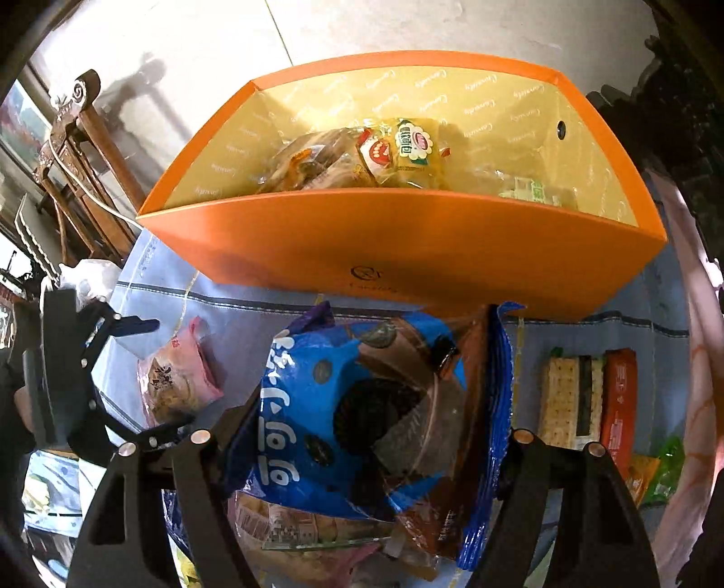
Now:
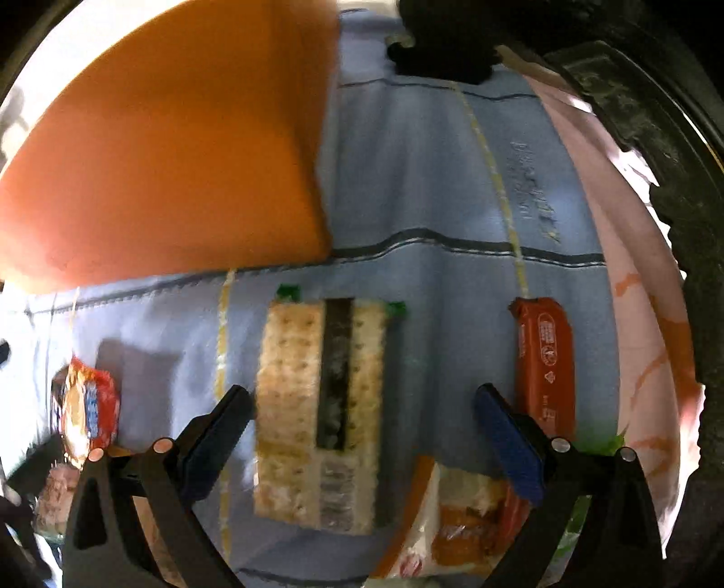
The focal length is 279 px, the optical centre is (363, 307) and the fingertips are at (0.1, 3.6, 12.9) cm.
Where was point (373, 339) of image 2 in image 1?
[599, 377]
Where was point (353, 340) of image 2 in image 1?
[592, 378]
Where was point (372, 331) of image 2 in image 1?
[599, 373]
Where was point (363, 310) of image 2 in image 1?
[594, 360]
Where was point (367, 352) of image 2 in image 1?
[597, 384]
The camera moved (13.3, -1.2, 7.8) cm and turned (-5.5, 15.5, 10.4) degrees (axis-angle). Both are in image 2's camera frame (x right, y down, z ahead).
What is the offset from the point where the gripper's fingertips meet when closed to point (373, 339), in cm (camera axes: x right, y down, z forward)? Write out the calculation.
Same point in image 1: (599, 377)
Lens distortion: too large to triangulate
Estimated depth ≈ 12.0 cm
Right of the camera = (x - centre x) · depth / focal length = (373 - 363) · 12.0 / 279 = 0.4 cm
Down from the camera = (y - centre y) · depth / focal length = (339 - 307) · 12.0 / 279 = 1.4 cm
From the fingertips = (right, down, depth) - fingertips = (0.4, 1.4, 12.0) - (0.1, 3.6, 12.9) = (0.3, -2.2, -0.9) cm
Between the fingers? no
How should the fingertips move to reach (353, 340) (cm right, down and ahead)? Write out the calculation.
Same point in image 1: (592, 378)
Lens distortion: too large to triangulate
Estimated depth ≈ 12.0 cm
Right of the camera = (x - centre x) · depth / focal length = (353 - 363) · 12.0 / 279 = -0.4 cm
Down from the camera = (y - centre y) · depth / focal length = (340 - 307) · 12.0 / 279 = 1.4 cm
From the fingertips = (right, down, depth) - fingertips = (-0.4, 1.4, 12.0) - (0.1, 3.6, 12.9) = (-0.5, -2.2, -0.9) cm
Between the fingers? no
